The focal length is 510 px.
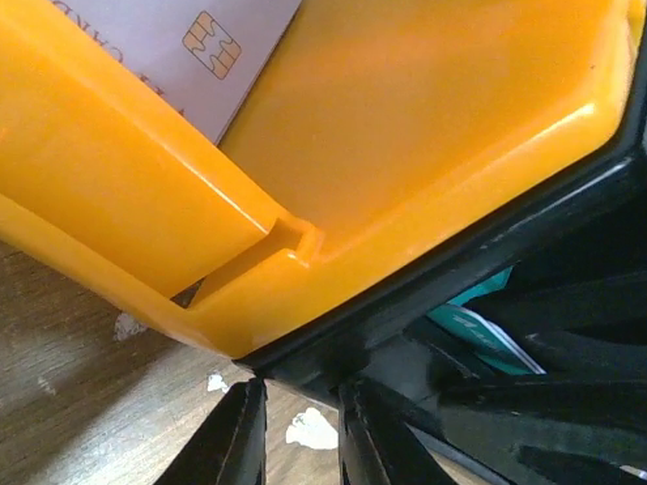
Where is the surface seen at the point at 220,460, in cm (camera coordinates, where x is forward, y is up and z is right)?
(6.5, -2.8, -1.3)

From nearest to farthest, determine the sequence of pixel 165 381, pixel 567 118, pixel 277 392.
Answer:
pixel 567 118 < pixel 165 381 < pixel 277 392

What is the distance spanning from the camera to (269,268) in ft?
0.226

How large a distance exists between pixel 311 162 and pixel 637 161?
42mm

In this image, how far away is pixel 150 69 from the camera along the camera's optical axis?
0.088 m

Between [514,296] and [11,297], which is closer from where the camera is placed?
[11,297]

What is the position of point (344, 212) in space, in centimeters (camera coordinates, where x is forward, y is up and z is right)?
(7.0, 0.4, 0.3)

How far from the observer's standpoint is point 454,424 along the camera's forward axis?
0.107m

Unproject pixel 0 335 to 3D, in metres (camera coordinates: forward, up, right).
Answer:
(0.086, -0.016, -0.056)

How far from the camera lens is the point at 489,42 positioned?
6.7cm

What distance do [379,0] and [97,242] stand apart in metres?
0.061

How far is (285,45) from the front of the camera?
0.102 meters

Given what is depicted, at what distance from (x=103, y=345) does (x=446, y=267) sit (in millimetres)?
68

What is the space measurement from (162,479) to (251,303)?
0.082 ft

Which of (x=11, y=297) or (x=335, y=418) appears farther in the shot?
(x=335, y=418)

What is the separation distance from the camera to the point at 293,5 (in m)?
0.105

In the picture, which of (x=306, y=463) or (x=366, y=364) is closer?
(x=366, y=364)

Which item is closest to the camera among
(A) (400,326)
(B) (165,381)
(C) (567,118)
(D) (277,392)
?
(C) (567,118)

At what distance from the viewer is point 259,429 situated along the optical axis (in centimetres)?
8.7

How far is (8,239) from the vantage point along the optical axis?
0.208ft

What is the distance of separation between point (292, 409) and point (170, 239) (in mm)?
81

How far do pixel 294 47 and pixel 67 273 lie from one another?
0.060m

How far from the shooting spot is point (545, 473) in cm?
10.0
